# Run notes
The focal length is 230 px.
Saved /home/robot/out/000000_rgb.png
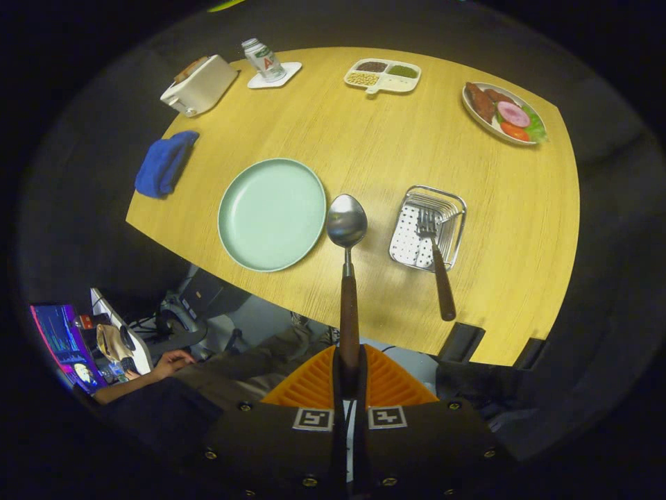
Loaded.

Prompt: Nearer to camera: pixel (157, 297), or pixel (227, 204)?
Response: It's pixel (227, 204).

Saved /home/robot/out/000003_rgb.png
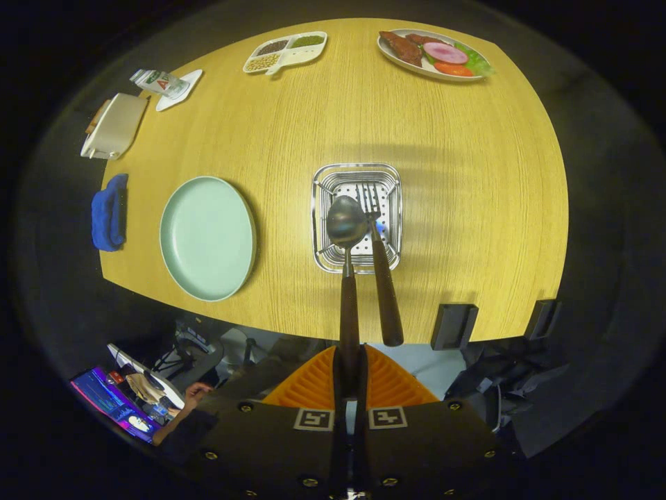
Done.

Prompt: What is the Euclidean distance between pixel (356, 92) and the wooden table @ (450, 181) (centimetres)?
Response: Looks like 20.6 cm.

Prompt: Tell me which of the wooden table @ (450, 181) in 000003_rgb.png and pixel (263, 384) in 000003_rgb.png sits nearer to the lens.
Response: The wooden table @ (450, 181) in 000003_rgb.png is closest.

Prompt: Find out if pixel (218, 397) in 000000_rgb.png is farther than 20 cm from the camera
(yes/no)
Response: Yes

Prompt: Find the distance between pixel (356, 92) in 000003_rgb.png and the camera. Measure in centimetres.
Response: Approximately 26.1 cm.

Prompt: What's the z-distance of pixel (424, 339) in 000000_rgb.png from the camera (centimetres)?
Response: Roughly 30.9 cm from the viewpoint.

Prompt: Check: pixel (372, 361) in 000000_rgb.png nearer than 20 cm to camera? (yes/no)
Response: Yes

